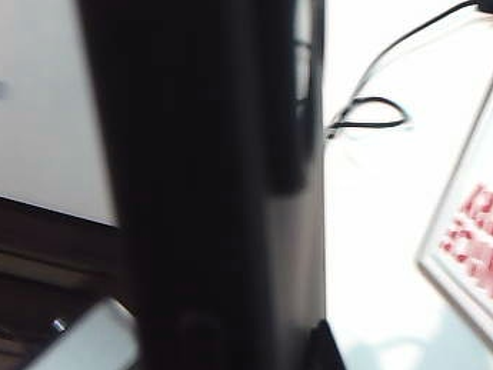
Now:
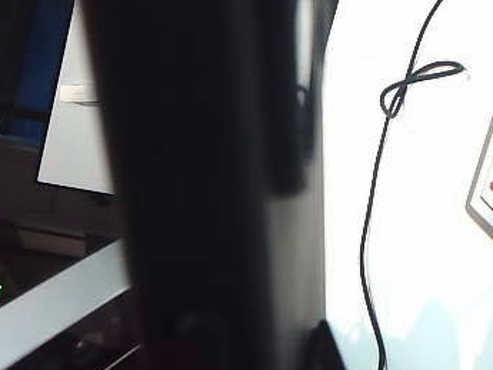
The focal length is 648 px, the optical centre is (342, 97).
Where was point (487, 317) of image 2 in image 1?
[424, 366]
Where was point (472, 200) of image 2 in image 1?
[420, 256]
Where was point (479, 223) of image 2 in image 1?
[426, 278]
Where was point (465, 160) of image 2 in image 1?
[407, 212]
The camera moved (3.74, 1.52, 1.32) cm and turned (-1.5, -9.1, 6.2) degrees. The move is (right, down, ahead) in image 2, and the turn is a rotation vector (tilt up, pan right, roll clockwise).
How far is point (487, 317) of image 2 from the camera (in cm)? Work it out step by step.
Match in image 1: (424, 366)
Lens distortion: small
Corrected for the turn = (424, 366) rotated by (1.5, 9.1, -6.2) degrees = (559, 340)
Parallax in x = 559 - 487 = 72 px
Pixels from centre = 559 - 342 = 217 px
Depth = (focal length * move right - pixels from centre * move ahead) / parallax = (648 * 3.74 - 217 * 1.32) / 72 = (2423.52 - 286.44) / 72 = 2137.08 / 72 = 29.7 cm
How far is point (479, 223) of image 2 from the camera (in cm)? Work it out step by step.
Match in image 1: (426, 278)
Lens distortion: small
Corrected for the turn = (426, 278) rotated by (1.5, 9.1, -6.2) degrees = (552, 250)
Parallax in x = 552 - 479 = 73 px
Pixels from centre = 552 - 342 = 210 px
Depth = (focal length * move right - pixels from centre * move ahead) / parallax = (648 * 3.74 - 210 * 1.32) / 73 = (2423.52 - 277.2) / 73 = 2146.32 / 73 = 29.4 cm
